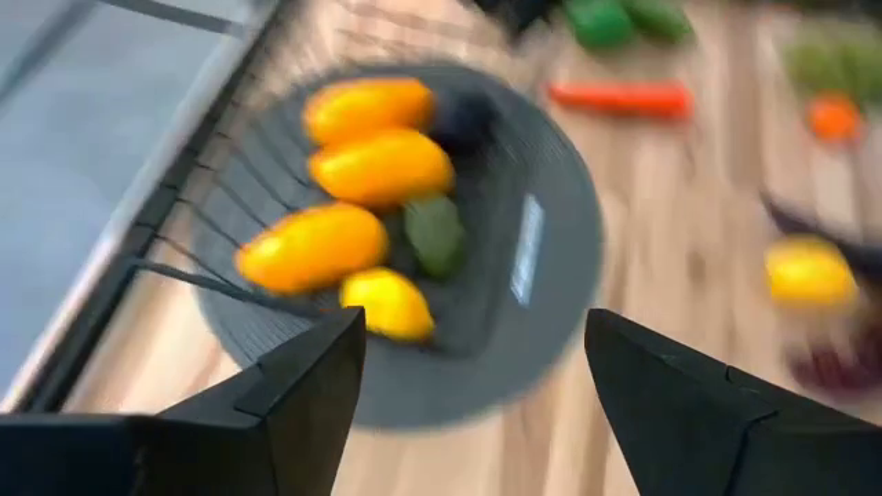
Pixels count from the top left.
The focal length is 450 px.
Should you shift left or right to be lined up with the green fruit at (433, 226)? I'm going with left.
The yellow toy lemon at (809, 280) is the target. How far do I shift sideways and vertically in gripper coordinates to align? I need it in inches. Move 11in right and 4in down.
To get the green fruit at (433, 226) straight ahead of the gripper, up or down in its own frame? It's down in the gripper's frame.
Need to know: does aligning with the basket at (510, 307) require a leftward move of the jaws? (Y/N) N.
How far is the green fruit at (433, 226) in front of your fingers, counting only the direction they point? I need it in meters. The green fruit at (433, 226): 0.24m.
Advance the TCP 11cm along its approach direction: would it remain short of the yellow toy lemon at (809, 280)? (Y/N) Y.
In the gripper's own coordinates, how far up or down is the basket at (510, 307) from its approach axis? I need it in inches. It's 5in down in the gripper's frame.
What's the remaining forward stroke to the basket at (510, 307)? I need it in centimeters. Close to 24cm.
